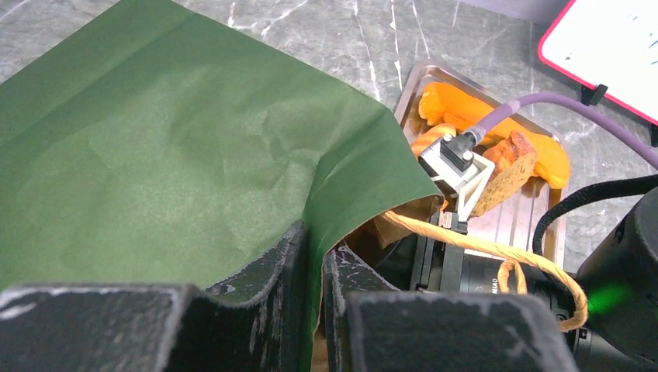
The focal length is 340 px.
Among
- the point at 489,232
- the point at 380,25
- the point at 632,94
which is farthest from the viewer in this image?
the point at 632,94

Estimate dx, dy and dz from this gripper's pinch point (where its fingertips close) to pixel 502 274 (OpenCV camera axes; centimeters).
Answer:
(9.9, 2.9, 2.8)

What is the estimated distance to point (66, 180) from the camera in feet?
0.692

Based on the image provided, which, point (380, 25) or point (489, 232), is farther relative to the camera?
point (380, 25)

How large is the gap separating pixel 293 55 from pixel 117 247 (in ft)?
0.991

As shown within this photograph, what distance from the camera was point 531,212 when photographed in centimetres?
42.3

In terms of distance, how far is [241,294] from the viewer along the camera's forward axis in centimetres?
7.0

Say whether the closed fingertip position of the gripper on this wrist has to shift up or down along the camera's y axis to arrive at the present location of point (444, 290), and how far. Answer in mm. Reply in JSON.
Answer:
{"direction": "down", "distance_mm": 36}

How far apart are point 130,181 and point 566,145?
1.815 feet

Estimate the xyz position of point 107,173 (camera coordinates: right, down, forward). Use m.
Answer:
(-0.141, -0.009, 0.212)

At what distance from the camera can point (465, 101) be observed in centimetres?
41.2

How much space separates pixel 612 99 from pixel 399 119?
14.96 inches

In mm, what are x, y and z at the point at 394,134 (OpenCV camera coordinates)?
(31, -25, 157)

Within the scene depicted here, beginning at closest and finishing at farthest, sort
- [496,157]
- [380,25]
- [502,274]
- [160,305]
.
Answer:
[160,305] < [502,274] < [496,157] < [380,25]

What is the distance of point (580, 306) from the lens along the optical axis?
0.142 meters

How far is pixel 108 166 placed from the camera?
0.214m

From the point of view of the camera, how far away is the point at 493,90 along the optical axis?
0.488m

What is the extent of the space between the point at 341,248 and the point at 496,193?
12.69 inches

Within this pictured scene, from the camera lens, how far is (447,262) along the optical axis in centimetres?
17.8

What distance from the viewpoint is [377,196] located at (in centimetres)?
12.2

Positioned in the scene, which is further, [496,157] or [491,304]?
[496,157]

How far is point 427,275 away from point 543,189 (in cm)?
34.9

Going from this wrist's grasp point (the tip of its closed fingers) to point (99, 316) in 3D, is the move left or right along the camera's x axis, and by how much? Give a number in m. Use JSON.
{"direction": "left", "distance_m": 0.017}

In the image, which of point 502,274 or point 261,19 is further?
point 261,19

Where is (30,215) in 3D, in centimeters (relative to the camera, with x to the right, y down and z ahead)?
(-18.6, 1.7, 20.7)

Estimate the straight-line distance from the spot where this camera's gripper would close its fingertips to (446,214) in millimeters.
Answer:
77

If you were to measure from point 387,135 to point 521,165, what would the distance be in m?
0.284
